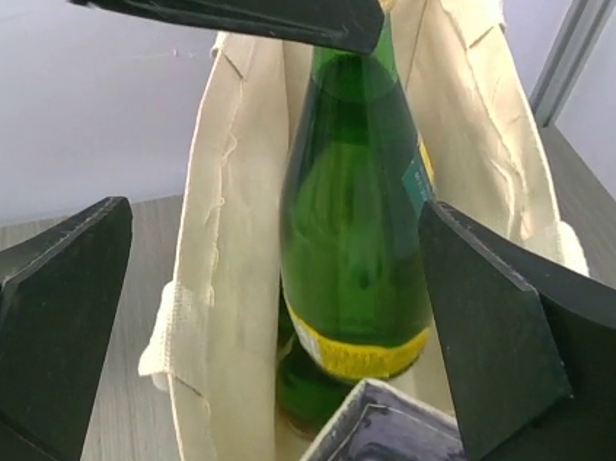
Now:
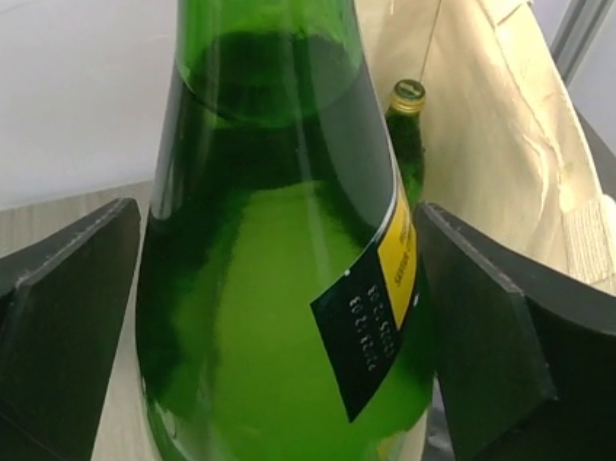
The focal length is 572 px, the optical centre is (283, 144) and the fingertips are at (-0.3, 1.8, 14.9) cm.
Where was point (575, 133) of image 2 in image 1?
[538, 157]
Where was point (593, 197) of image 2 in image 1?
[551, 223]
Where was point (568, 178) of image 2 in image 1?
[530, 204]
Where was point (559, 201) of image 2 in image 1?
[521, 228]
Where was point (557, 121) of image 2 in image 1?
[522, 145]
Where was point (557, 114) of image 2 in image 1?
[522, 138]
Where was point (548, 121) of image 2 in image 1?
[514, 145]
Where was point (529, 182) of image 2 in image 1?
[497, 208]
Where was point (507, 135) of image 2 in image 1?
[477, 160]
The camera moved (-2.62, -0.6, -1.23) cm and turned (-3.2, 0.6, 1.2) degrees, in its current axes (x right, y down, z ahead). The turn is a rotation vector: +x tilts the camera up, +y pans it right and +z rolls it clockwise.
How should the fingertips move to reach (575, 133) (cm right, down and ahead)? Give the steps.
Same point in image 1: (538, 157)
Lens distortion: small
Without the rotation = (538, 157) rotated by (3.2, -0.6, -1.2) degrees = (531, 120)
Shift in x = 531 - 575 = -44 px
Pixels from centre = 531 - 283 = 248 px
Depth = (focal length * move right - pixels from centre * move ahead) / shift = (572 * (-2.62) - 248 * (-1.23)) / (-44) = (-1498.64 - (-305.04)) / (-44) = -1193.6 / (-44) = 27.1 cm
Right of the camera ~ 14.0 cm
Down from the camera ~ -0.6 cm
From the fingertips = (right, down, depth) - fingertips = (14.0, -0.6, 27.1) - (-0.3, 1.8, 14.9) = (14.3, -2.4, 12.2) cm
Between the fingers? no
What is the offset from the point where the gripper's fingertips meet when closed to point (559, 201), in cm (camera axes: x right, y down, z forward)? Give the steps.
Same point in image 1: (521, 228)
Lens distortion: small
Without the rotation = (521, 228) rotated by (3.2, -0.6, -1.2) degrees = (514, 190)
Shift in x = 514 - 559 = -45 px
Pixels from centre = 514 - 283 = 231 px
Depth = (focal length * move right - pixels from centre * move ahead) / shift = (572 * (-2.62) - 231 * (-1.23)) / (-45) = (-1498.64 - (-284.13)) / (-45) = -1214.51 / (-45) = 27.0 cm
Right of the camera = (x - centre x) * depth / focal length = (559 - 283) * 27.0 / 572 = 13.0 cm
Down from the camera = (y - centre y) * depth / focal length = (201 - 144) * 27.0 / 572 = 2.7 cm
From the fingertips = (right, down, depth) - fingertips = (13.0, 2.7, 27.0) - (-0.3, 1.8, 14.9) = (13.3, 0.9, 12.1) cm
Between the fingers? no
